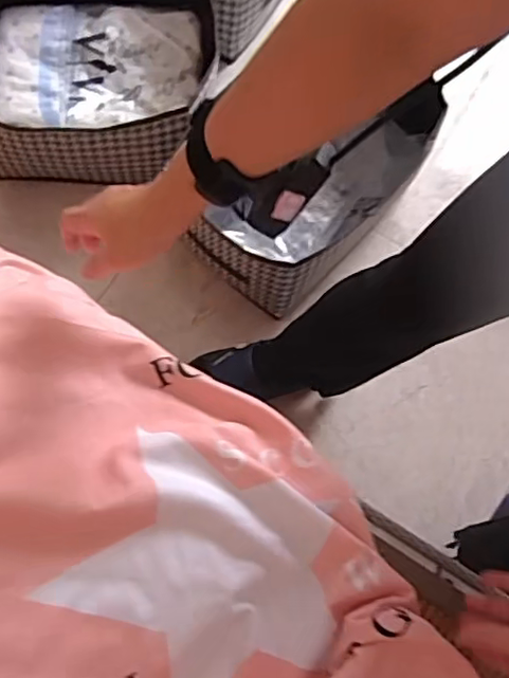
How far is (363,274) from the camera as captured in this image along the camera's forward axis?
2.711 ft

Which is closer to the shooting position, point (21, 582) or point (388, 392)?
point (21, 582)

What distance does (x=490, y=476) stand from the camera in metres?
1.112

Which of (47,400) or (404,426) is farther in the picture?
(404,426)

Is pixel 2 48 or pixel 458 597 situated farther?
pixel 2 48

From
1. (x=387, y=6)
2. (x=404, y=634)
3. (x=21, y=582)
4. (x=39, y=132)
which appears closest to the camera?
(x=387, y=6)

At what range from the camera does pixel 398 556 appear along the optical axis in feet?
1.851

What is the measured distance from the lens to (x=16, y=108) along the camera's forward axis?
1.109 meters

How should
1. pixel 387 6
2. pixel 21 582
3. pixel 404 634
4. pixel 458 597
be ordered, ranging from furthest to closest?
pixel 458 597 > pixel 404 634 > pixel 21 582 > pixel 387 6

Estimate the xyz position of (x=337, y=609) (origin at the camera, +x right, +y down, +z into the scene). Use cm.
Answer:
(7.3, 23.9, 51.6)

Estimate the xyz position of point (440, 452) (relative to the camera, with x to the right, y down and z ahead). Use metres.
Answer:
(0.327, 0.210, 1.123)

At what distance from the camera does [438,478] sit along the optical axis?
1.102 m

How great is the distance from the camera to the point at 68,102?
45.41 inches

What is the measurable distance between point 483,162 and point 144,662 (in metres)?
1.092

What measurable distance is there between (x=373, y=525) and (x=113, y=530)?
0.830 feet

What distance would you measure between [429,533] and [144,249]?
798 millimetres

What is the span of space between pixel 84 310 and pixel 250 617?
1.170ft

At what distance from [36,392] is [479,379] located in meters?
0.899

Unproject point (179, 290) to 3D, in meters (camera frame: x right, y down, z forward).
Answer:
(-0.141, -0.082, 1.132)

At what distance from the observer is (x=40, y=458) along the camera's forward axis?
0.485 metres

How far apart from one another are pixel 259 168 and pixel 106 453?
0.267 meters

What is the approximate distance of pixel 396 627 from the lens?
481mm

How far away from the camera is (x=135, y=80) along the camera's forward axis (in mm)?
1212
